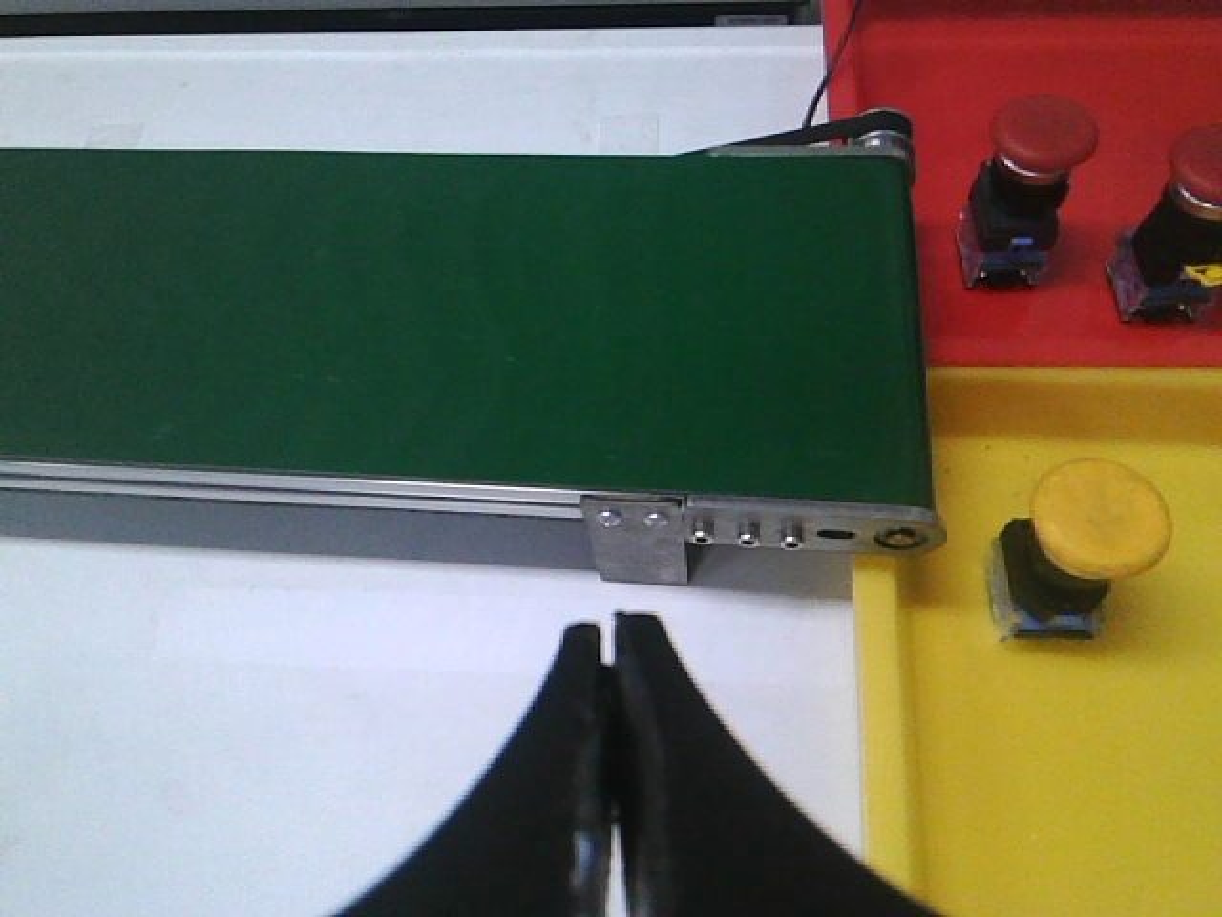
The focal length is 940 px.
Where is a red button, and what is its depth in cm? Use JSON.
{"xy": [1045, 132], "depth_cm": 35.0}
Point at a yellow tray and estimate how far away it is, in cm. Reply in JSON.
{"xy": [1045, 774], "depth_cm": 31.1}
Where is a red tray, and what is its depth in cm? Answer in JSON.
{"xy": [1138, 62], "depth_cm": 47.3}
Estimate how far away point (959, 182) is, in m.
0.443
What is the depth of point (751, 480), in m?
0.299
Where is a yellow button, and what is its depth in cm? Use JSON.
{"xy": [1100, 520], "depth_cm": 27.4}
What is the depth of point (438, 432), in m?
0.319
